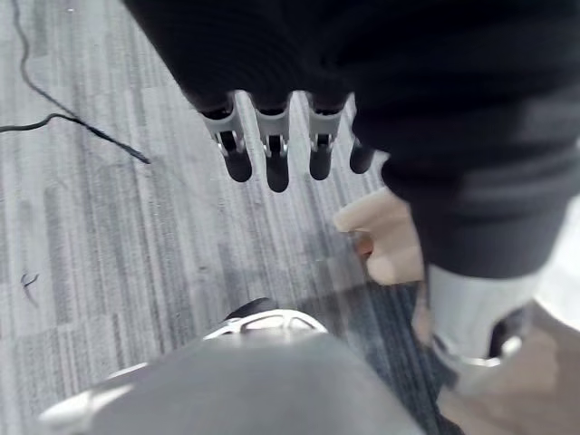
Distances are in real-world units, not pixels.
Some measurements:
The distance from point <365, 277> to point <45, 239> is 65 centimeters.
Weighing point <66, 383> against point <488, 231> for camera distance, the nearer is point <488, 231>.
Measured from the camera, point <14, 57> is 59 centimeters away.
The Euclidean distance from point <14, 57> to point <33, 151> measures 24 centimeters.
